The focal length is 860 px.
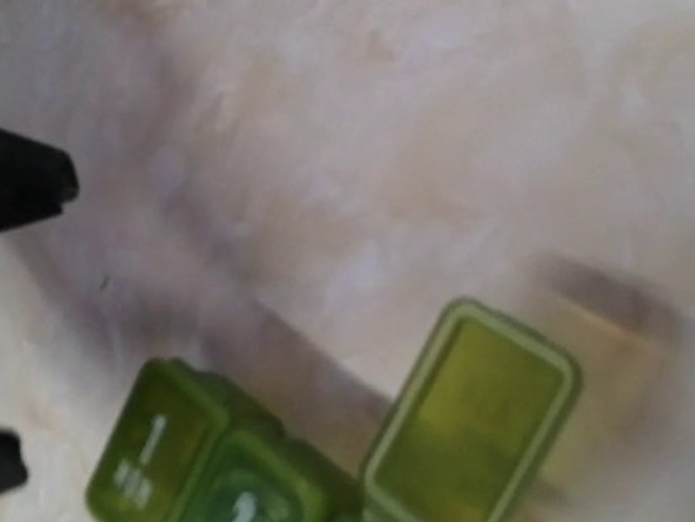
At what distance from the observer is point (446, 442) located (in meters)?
0.144

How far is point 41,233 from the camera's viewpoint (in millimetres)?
272

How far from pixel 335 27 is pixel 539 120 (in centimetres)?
6.6

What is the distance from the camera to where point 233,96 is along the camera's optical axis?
0.228 m

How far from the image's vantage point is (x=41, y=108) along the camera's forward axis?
0.292 meters

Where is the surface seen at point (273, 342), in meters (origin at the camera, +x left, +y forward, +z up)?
(0.017, 0.199, -0.019)

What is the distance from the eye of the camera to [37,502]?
24.1 centimetres

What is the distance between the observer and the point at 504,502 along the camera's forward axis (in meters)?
0.135

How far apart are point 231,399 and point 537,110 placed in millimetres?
88

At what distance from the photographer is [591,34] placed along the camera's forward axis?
0.166m

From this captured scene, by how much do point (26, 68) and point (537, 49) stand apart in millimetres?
210

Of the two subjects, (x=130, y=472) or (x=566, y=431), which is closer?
(x=566, y=431)

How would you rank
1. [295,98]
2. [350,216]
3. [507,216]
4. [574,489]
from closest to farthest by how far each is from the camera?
1. [574,489]
2. [507,216]
3. [350,216]
4. [295,98]

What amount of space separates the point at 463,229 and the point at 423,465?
0.052m

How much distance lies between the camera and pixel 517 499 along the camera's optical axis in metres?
0.134

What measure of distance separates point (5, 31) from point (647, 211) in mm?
273

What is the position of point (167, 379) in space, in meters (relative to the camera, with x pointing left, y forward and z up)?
(0.038, 0.180, -0.025)

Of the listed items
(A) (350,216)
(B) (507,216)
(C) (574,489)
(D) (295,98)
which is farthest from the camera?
(D) (295,98)

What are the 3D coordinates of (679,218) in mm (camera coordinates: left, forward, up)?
(-59, 147, 7)

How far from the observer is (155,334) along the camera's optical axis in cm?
22.5

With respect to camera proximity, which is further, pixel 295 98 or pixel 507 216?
pixel 295 98

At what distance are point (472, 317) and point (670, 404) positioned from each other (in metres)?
0.037
